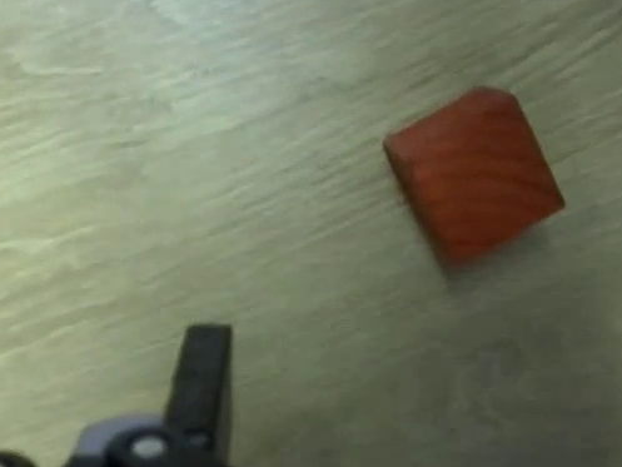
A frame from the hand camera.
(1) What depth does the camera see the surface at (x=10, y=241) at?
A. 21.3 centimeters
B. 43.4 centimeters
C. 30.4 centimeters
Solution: C. 30.4 centimeters
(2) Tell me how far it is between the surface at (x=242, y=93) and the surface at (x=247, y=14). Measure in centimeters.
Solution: 2.5 centimeters
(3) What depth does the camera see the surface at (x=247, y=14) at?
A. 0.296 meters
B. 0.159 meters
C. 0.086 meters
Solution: A. 0.296 meters
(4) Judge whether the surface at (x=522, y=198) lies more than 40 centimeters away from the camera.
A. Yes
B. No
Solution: B. No
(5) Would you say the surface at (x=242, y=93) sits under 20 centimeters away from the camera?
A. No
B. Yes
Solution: A. No
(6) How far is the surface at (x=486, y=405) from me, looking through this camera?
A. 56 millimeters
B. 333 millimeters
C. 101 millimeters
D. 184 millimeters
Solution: B. 333 millimeters
